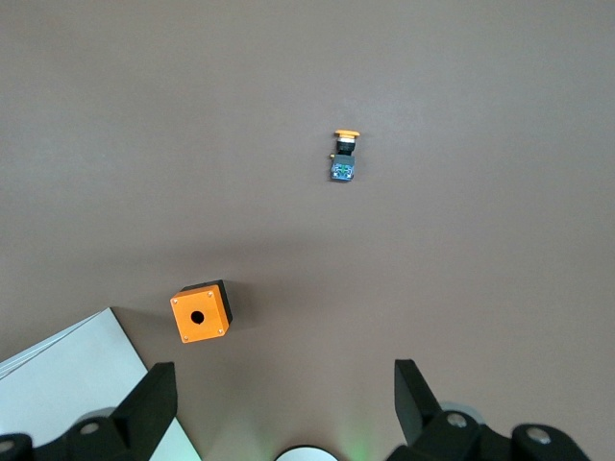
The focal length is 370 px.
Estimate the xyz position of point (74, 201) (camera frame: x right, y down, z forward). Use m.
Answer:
(-0.401, -0.053, 0.628)

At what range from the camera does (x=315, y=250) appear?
63.4 cm

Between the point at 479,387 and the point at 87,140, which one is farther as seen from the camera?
the point at 479,387

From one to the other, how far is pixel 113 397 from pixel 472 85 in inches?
29.02

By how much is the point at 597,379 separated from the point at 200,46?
890 mm

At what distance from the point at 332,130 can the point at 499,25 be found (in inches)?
11.80

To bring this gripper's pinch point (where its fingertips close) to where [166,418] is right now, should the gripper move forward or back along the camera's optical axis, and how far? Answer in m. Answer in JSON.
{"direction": "back", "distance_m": 0.026}

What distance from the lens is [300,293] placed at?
64.6 cm

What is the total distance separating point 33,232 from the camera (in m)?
0.64

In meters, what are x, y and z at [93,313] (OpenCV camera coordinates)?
(-0.386, 0.146, 0.659)

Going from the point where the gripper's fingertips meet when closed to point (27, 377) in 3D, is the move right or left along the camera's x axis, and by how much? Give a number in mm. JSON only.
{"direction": "left", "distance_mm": 330}

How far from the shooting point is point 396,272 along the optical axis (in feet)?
2.09

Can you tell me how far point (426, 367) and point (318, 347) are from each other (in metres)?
0.20

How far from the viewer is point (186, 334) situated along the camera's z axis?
23.51 inches

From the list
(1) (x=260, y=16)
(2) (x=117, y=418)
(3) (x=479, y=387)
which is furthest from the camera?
(3) (x=479, y=387)

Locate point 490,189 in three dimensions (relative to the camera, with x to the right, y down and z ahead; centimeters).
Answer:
(29.8, -7.0, 61.1)

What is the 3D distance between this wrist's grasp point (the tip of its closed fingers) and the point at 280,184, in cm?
47.5

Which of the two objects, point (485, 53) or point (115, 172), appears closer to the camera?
point (485, 53)

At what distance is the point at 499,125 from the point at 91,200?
0.69 meters

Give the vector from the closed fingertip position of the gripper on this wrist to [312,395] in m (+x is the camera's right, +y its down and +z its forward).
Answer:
(0.016, 0.239, 0.514)

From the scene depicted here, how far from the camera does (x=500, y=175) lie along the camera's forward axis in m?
0.61

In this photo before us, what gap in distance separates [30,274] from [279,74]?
1.818ft

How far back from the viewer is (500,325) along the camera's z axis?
2.128ft

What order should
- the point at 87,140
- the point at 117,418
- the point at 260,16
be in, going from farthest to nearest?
the point at 87,140, the point at 260,16, the point at 117,418

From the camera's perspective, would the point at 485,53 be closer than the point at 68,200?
Yes

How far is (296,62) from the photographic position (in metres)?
0.58

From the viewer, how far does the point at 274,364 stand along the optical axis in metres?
0.67
